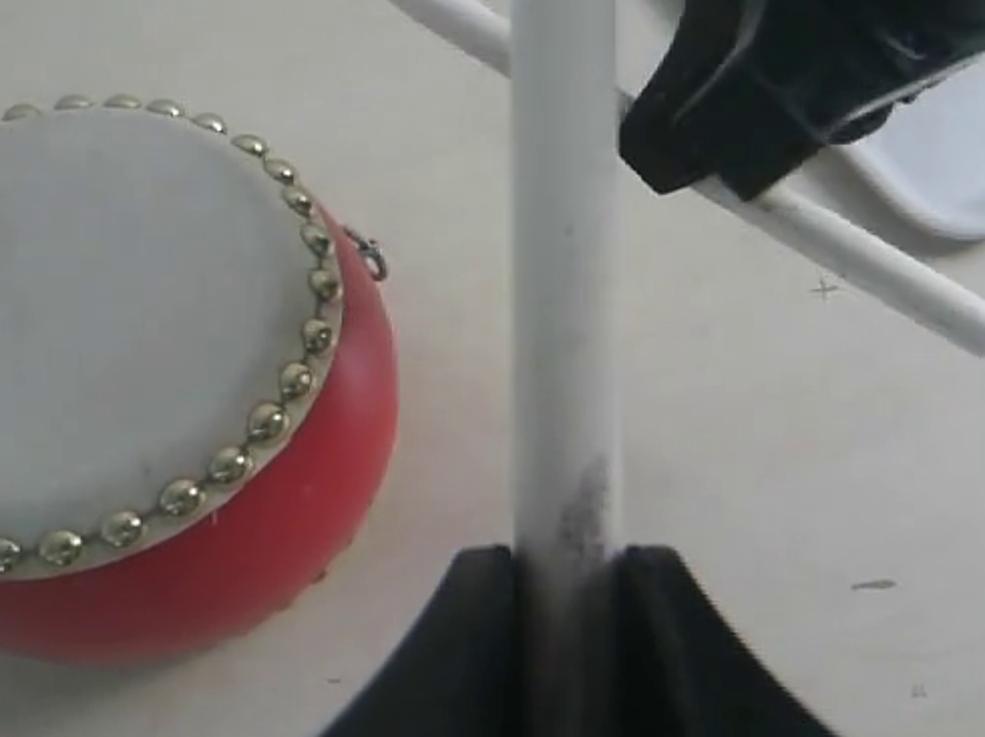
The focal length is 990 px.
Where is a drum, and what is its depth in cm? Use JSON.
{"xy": [155, 360], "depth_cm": 21.5}
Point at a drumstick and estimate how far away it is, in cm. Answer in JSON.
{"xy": [805, 225], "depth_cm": 21.9}
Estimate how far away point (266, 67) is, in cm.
39.3
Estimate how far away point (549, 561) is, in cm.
10.9
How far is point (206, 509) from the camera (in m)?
0.211
